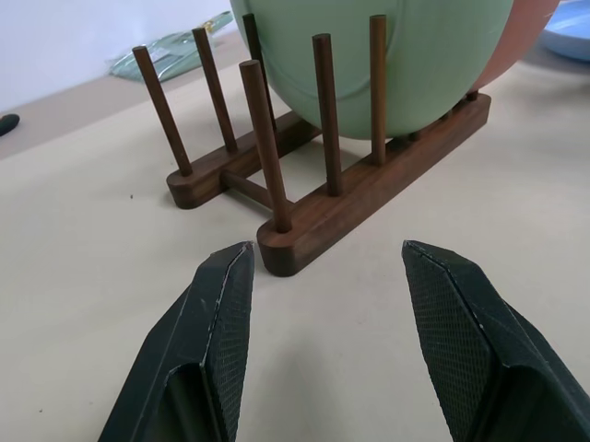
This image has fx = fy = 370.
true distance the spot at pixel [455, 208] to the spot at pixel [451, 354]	13.9 centimetres
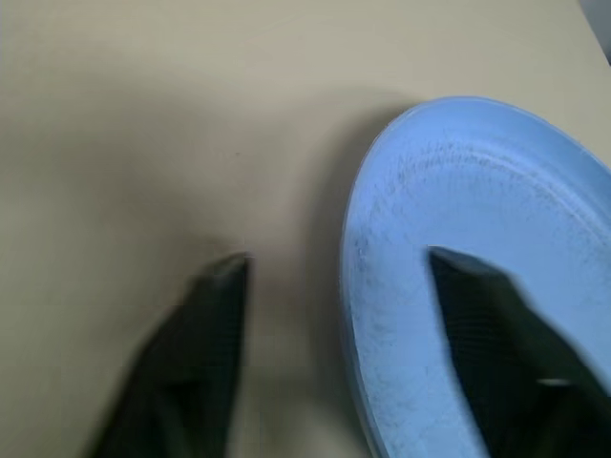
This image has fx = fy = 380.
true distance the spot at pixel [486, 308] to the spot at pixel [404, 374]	5.2 centimetres
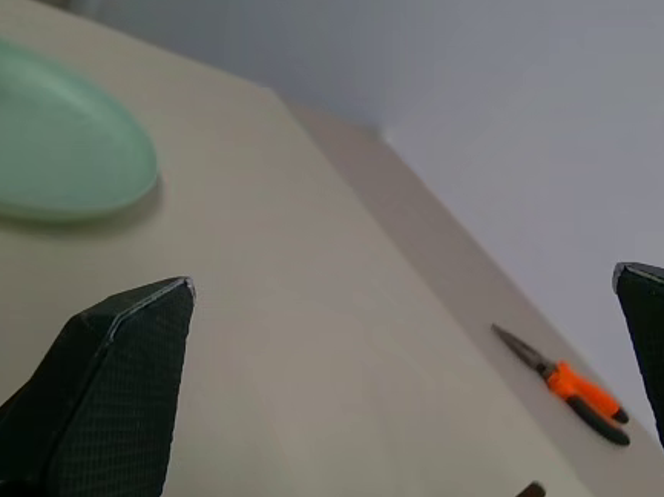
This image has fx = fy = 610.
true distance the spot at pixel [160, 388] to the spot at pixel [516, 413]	46.5 centimetres
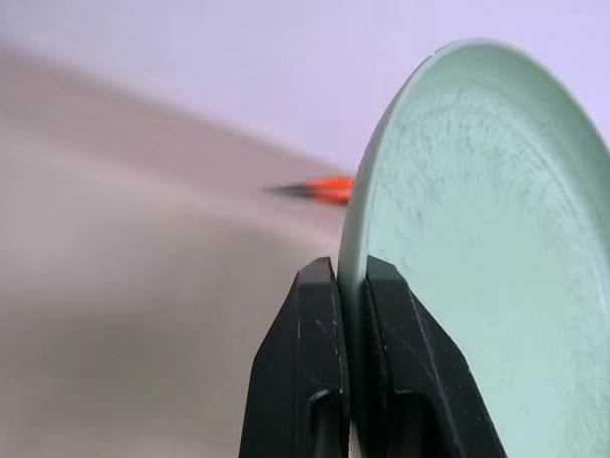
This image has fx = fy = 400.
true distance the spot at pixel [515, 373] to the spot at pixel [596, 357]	6.5 centimetres
